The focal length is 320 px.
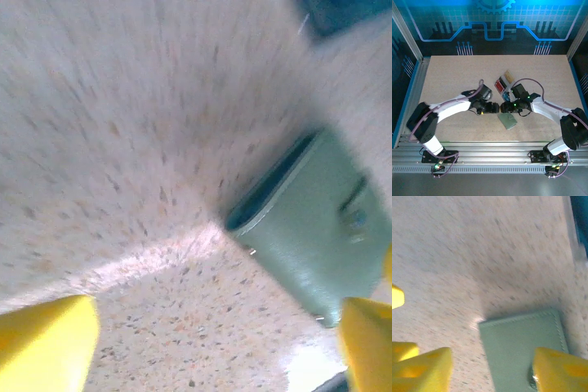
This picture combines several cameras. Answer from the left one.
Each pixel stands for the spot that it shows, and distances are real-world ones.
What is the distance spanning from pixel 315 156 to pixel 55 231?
0.130 metres

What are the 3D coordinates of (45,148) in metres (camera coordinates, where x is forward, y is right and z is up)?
(0.127, -0.059, 0.019)

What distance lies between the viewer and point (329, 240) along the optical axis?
0.174 meters

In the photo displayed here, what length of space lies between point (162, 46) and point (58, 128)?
5.5cm

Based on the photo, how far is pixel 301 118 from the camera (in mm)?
171

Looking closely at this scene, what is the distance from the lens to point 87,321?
0.304 ft

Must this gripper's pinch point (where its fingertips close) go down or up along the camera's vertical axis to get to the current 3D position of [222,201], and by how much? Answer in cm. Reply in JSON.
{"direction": "up", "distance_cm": 3.1}

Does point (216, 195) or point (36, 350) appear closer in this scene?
point (36, 350)

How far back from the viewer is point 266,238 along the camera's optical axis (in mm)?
161

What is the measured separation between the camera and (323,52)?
167 millimetres

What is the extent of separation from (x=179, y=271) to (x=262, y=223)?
1.92 inches

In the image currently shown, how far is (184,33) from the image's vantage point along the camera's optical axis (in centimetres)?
13.7

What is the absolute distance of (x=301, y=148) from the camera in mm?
169

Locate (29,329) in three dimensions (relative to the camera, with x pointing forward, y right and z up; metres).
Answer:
(0.071, -0.036, -0.029)

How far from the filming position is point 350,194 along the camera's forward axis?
0.577 ft

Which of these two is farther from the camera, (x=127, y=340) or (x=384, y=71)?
(x=384, y=71)

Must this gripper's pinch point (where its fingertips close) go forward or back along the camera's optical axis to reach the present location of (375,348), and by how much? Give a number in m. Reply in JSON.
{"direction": "back", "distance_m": 0.020}

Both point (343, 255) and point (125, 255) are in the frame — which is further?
point (343, 255)

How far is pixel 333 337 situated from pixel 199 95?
19.7cm

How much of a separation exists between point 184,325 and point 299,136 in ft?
0.398

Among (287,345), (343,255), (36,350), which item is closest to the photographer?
(36,350)

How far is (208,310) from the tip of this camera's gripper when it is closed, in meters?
0.089

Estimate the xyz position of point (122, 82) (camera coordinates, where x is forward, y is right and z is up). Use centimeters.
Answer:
(13.2, -3.0, 4.7)

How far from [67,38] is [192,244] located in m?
0.105

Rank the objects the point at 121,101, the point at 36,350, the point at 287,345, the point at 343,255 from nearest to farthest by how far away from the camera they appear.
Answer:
the point at 36,350 → the point at 121,101 → the point at 343,255 → the point at 287,345

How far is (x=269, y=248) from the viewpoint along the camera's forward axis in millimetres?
164

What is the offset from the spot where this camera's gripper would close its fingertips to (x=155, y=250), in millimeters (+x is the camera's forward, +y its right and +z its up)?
(63, -26, 8)
